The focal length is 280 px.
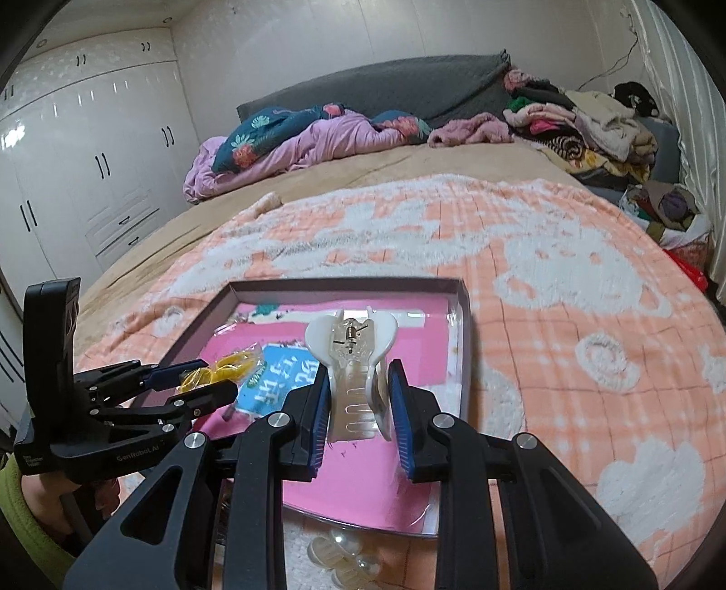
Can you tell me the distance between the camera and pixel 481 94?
1352 mm

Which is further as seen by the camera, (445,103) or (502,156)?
(445,103)

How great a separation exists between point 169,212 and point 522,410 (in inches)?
111.64

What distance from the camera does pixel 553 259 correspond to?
313 mm

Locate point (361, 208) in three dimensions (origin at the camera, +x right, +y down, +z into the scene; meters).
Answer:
(0.002, -0.199, 0.592)

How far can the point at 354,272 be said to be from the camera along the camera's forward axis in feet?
1.243

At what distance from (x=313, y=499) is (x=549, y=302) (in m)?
0.291

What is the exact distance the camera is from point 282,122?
4.295ft

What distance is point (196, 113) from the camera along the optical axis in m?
2.021

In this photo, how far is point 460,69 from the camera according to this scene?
1309 mm

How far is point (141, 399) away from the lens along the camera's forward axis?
21.3 centimetres

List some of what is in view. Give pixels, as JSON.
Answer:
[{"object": "wardrobe", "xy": [91, 159]}]

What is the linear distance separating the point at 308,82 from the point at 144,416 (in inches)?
92.99

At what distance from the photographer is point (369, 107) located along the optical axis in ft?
5.267

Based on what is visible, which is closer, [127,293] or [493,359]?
[493,359]

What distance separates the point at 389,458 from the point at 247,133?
1.622 m

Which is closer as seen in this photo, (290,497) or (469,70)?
(290,497)

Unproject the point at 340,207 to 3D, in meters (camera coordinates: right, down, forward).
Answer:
(-0.047, -0.212, 0.624)
